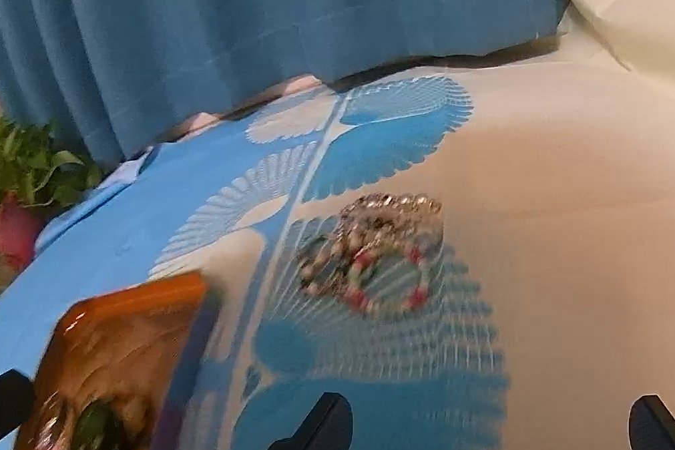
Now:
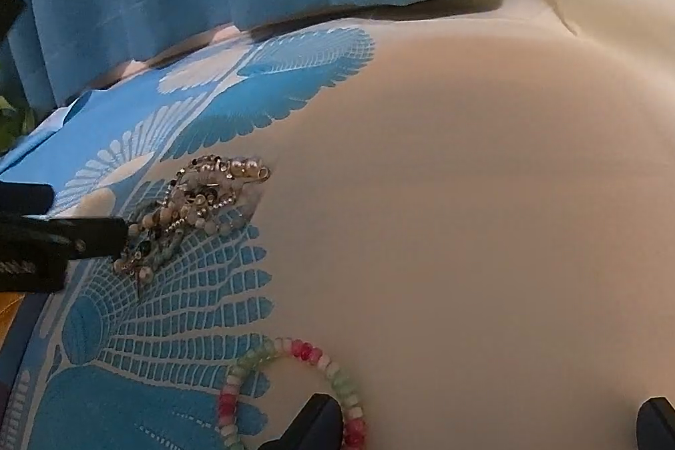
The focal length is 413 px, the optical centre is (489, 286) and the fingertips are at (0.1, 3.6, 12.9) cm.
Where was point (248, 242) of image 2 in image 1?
[448, 260]
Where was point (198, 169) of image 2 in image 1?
[365, 206]
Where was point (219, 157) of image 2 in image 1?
[388, 195]
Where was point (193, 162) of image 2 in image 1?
[360, 200]
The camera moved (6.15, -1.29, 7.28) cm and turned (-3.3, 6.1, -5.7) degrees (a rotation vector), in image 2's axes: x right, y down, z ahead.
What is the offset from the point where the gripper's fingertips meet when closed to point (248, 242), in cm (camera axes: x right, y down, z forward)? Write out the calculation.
Match in image 1: (448, 260)
Lens distortion: too large to triangulate
Depth by eye ≈ 16.2 cm
Right of the camera ≈ -10.8 cm
Down from the camera ≈ -2.0 cm
Offset = (right, down, depth) - fingertips = (-10.8, -2.0, 16.2) - (0.1, 3.6, 12.9) = (-10.9, -5.6, 3.3) cm
Between the fingers? no
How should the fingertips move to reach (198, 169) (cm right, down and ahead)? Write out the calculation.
Match in image 1: (365, 206)
Lens distortion: too large to triangulate
Depth by eye ≈ 19.2 cm
Right of the camera ≈ -17.2 cm
Down from the camera ≈ -6.9 cm
Offset = (right, down, depth) - fingertips = (-17.2, -6.9, 19.2) - (0.1, 3.6, 12.9) = (-17.3, -10.5, 6.3) cm
Between the fingers? no
